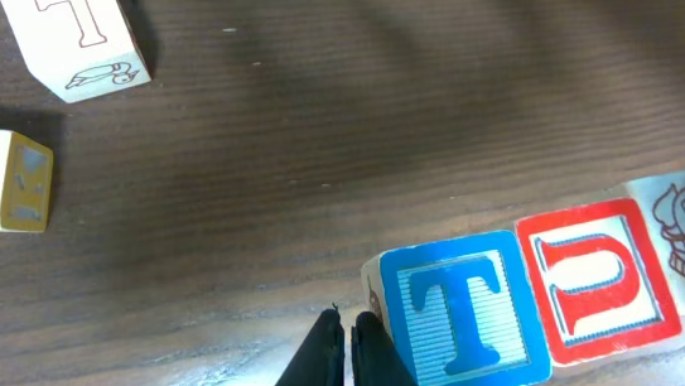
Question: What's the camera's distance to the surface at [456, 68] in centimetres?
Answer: 19.4

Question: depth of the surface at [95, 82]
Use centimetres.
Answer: 14.1

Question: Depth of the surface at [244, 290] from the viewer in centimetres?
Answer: 16.0

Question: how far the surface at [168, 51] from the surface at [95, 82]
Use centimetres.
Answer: 3.2

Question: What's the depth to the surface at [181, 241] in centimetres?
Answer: 15.6

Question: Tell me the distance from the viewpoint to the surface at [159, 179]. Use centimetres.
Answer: 15.6

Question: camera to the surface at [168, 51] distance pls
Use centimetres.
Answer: 16.1

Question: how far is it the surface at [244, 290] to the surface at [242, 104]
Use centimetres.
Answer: 7.4

